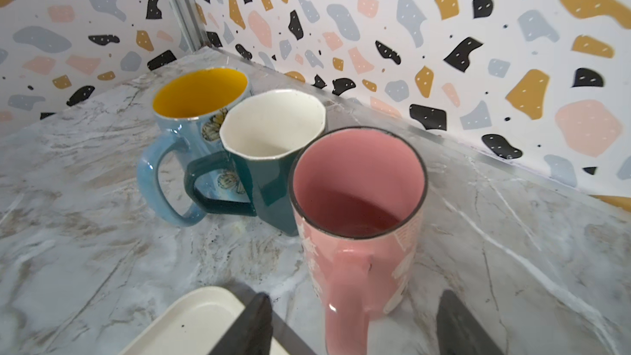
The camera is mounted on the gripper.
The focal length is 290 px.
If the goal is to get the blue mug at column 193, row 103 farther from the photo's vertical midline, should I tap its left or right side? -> Right.
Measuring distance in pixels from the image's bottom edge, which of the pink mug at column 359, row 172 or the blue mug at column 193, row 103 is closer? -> The pink mug.
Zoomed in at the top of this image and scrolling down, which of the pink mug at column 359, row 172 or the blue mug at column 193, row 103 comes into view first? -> The blue mug.
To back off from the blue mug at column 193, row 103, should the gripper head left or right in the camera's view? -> Right.
